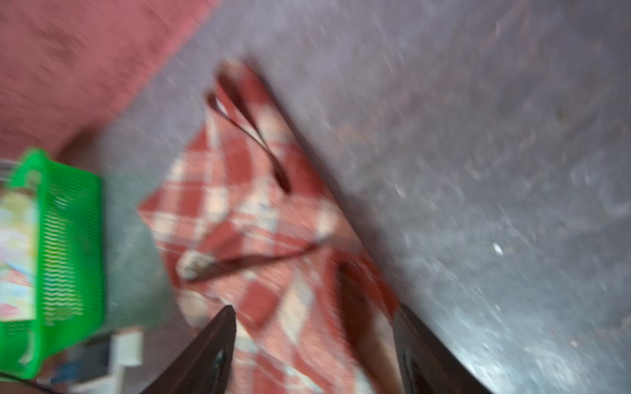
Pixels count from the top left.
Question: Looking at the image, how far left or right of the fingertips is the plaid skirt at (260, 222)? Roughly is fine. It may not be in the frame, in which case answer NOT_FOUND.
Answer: 6 cm to the left.

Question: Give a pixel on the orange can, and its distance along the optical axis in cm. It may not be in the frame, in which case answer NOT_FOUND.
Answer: NOT_FOUND

